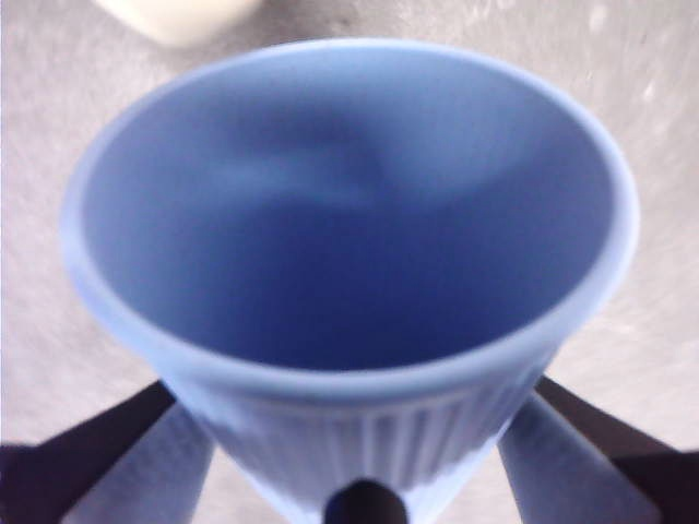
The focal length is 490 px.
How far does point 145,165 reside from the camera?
87 millimetres

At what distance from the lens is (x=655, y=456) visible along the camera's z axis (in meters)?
0.060

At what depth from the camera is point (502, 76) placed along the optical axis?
0.092 m

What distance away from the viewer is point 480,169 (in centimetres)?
10.4

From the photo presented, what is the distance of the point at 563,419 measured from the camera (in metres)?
0.081

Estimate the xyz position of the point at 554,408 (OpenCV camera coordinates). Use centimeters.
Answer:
(3.4, 2.6, 8.5)

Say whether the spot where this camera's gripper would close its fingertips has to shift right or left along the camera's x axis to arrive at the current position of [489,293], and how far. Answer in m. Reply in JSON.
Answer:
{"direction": "right", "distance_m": 0.030}

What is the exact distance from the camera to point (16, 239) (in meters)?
0.173

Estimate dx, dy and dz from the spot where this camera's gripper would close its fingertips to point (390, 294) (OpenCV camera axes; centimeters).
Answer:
(0.9, -1.7, 0.2)

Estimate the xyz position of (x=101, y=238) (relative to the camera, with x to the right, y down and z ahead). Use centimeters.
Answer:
(-3.7, -0.3, 7.2)

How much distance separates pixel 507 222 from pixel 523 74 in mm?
28

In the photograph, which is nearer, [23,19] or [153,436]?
[153,436]

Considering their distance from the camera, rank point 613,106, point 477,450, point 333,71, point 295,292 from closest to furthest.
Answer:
point 477,450 → point 333,71 → point 295,292 → point 613,106

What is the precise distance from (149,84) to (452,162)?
12.9 cm

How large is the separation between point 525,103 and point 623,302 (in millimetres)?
430

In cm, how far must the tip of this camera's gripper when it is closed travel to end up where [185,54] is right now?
13.2

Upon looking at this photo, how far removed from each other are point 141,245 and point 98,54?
4.75 inches

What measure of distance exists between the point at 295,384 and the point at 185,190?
0.057 metres

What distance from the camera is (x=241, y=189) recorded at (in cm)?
10.9

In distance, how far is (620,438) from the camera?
2.91 inches

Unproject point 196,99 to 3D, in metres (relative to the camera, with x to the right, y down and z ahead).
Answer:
(-0.031, -0.031, 0.094)

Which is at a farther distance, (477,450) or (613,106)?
(613,106)

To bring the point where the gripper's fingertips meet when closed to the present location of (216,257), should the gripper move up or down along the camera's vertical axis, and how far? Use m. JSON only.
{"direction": "up", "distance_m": 0.027}

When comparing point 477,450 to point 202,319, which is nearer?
point 477,450

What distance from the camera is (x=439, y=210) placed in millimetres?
115

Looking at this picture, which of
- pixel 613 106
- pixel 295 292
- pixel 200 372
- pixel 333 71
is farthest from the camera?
pixel 613 106

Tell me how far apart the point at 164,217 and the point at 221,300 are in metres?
0.027
